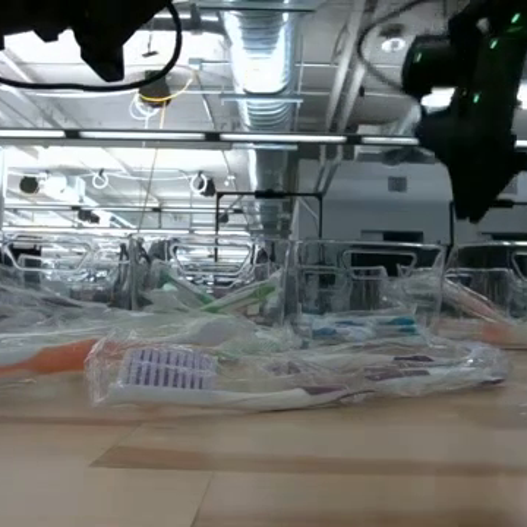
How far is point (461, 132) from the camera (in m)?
0.476
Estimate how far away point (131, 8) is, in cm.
32.8
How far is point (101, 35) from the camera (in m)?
0.333
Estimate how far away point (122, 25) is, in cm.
33.2
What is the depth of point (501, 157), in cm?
57.4
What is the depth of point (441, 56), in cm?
55.6
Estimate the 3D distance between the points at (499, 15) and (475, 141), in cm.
15.4
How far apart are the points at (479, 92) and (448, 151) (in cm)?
7.2
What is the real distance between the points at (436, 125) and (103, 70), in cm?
32.6
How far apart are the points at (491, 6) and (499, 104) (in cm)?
10.7
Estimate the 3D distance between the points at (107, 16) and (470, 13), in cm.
40.1
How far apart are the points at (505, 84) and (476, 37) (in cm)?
8.0
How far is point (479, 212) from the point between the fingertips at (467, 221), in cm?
1.8
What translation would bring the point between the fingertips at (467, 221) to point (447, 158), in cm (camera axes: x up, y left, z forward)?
6.8, 3.3, -2.5
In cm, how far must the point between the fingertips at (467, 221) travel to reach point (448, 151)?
8.7
